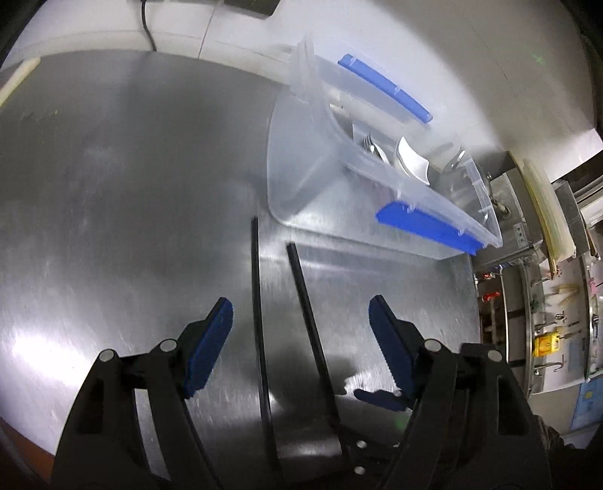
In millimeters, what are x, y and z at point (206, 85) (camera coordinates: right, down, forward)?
(-150, -256, 291)

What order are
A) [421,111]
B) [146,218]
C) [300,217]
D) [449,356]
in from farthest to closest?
[421,111] → [300,217] → [146,218] → [449,356]

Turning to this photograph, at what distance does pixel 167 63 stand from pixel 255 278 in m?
0.401

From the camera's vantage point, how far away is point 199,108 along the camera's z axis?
269 millimetres

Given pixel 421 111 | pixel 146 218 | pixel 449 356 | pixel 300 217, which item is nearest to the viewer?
pixel 449 356

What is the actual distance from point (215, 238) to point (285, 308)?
10.3 centimetres

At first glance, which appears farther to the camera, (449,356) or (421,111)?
(421,111)

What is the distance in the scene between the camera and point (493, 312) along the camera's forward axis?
5.236ft

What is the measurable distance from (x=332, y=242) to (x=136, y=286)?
23.3cm

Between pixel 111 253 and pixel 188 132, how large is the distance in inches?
6.88

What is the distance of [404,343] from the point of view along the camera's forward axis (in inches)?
3.04

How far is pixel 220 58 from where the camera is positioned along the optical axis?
30.6 centimetres

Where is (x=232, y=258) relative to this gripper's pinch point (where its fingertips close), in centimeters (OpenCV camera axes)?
(-6.7, -2.0, 9.7)

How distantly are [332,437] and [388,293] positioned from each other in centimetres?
21.4

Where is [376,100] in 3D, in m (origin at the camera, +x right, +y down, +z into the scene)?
(0.156, -0.289, 0.388)

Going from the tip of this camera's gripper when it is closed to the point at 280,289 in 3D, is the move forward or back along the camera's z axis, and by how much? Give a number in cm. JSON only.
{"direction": "forward", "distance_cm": 11.1}

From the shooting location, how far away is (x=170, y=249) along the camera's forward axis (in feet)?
0.649

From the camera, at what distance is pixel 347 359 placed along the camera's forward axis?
249 millimetres

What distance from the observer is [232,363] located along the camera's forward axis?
0.190 meters

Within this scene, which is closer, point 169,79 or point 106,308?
point 106,308

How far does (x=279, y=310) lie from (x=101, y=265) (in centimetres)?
18.6

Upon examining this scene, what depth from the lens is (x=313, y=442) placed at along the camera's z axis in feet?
0.618

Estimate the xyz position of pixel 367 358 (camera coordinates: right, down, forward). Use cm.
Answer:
(8.7, 14.7, 26.3)

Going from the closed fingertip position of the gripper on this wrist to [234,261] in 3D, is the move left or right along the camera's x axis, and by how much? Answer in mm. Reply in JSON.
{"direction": "left", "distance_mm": 64}

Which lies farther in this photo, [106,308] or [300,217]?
[300,217]

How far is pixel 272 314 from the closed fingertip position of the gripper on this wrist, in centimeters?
10.7

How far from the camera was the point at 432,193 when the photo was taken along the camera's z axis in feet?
0.561
